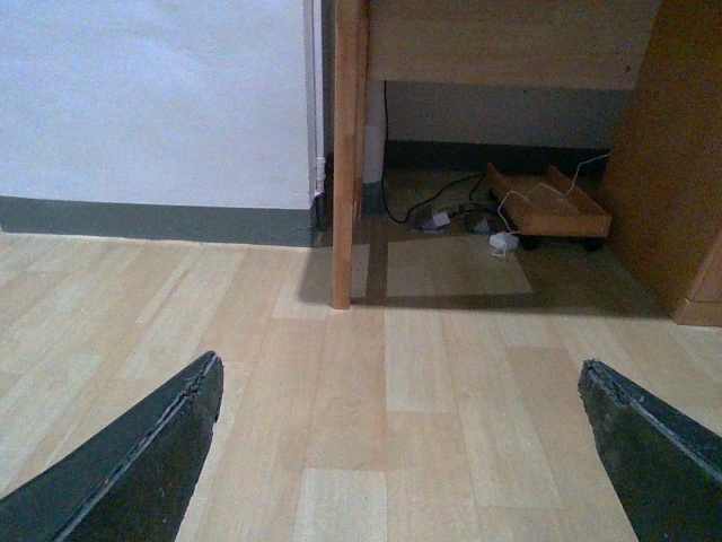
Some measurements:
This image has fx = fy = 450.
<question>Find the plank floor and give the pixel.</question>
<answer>340,453</answer>
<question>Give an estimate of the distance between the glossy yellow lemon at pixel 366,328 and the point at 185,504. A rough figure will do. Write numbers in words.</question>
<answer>No glossy yellow lemon in this image.</answer>
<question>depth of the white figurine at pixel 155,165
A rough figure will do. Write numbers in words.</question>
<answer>No white figurine in this image.</answer>
